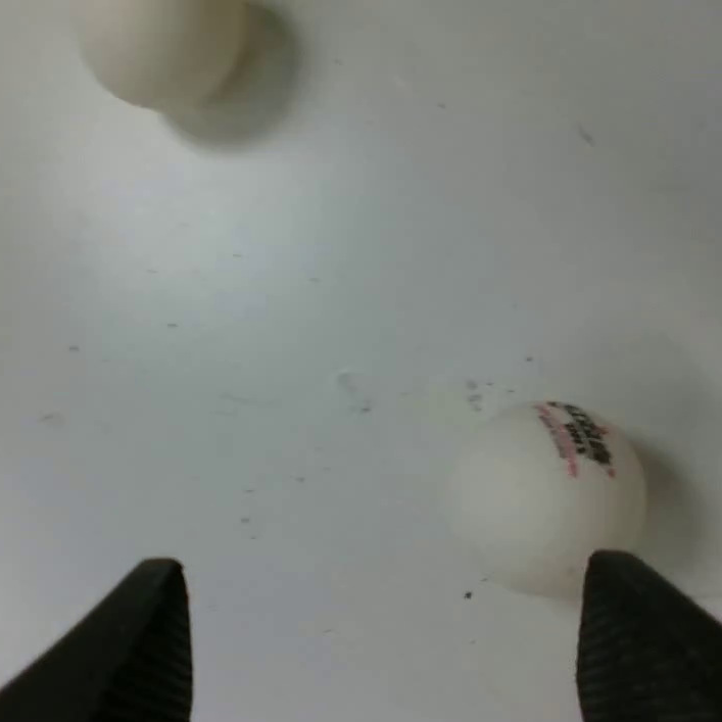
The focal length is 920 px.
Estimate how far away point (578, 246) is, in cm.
21.6
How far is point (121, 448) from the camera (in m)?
0.241
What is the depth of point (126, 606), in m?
0.100
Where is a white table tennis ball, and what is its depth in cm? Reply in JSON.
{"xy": [546, 488], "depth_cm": 17.7}
